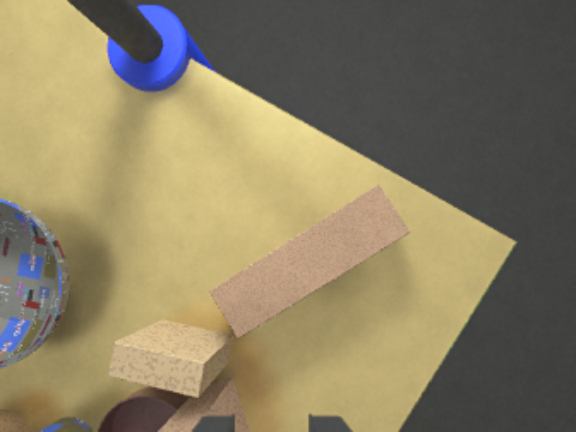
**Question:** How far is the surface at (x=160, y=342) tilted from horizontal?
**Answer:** 90°

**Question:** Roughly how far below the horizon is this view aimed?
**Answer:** 84°

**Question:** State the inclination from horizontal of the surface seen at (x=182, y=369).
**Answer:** 1°

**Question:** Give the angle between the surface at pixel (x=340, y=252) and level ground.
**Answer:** 0°

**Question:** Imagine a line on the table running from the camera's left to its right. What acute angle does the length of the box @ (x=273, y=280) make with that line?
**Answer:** 32°

